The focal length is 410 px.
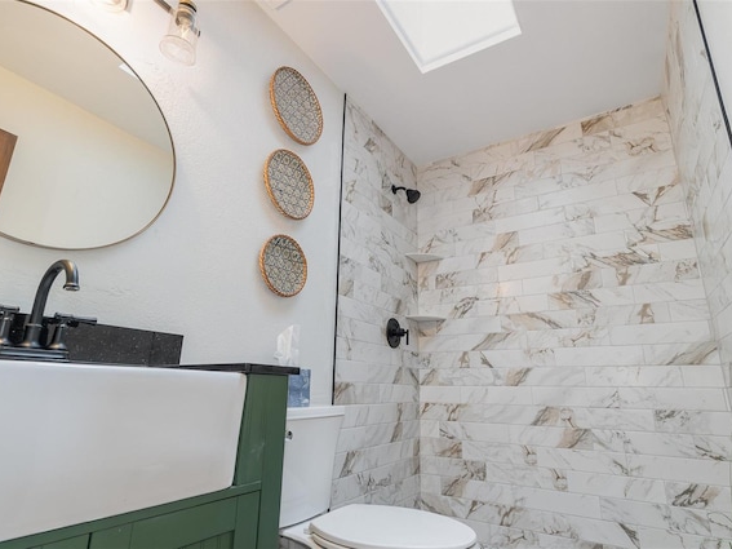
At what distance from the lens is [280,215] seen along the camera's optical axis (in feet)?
5.59

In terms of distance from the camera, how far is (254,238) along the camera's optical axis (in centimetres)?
157

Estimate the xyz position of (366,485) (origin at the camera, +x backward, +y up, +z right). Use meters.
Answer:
(-1.94, -0.99, 0.00)

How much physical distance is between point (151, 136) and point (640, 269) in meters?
2.20

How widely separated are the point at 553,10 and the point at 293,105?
3.89 ft

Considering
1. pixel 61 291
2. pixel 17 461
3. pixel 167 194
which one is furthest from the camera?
pixel 167 194

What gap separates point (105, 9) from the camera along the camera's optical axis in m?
1.18

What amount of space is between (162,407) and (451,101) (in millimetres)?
2154

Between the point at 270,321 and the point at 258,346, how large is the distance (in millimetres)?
114

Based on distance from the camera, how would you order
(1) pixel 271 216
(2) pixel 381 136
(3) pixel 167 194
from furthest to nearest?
1. (2) pixel 381 136
2. (1) pixel 271 216
3. (3) pixel 167 194

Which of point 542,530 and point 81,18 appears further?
point 542,530

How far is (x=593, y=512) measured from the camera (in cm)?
191

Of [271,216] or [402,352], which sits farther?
[402,352]

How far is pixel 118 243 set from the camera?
1.13 m

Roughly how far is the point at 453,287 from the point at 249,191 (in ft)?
4.75

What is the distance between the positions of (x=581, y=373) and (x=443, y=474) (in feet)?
3.03

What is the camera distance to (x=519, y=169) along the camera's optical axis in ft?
8.32

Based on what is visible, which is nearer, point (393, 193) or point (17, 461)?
point (17, 461)

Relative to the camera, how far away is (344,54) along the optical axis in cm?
201

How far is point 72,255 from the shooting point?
1039mm

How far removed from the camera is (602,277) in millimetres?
2141

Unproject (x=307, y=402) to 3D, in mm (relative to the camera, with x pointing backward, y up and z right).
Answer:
(-1529, -473, -215)

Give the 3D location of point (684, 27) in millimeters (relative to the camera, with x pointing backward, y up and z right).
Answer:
(-1567, 934, 1207)
